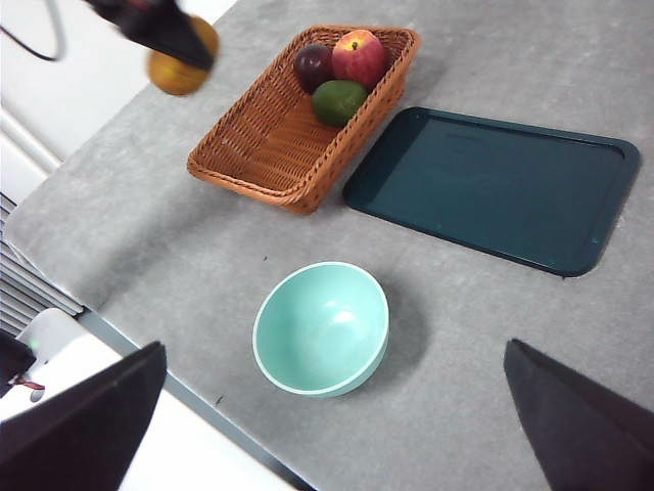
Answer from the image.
As for the spot at pixel x=338, y=124 and the dark tray at x=493, y=188, the farther away is the spot at pixel x=338, y=124.
Ranking the spot at pixel x=182, y=395 and the spot at pixel x=214, y=246 by depth, the farther comes out as the spot at pixel x=214, y=246.
The spot at pixel x=218, y=324 sits deeper in the scene than the spot at pixel x=558, y=372, by 0.39 metres.
Looking through the camera, the spot at pixel x=623, y=206 is about 0.42 metres away.
From the lens, the spot at pixel x=611, y=171 is about 0.44 metres away.
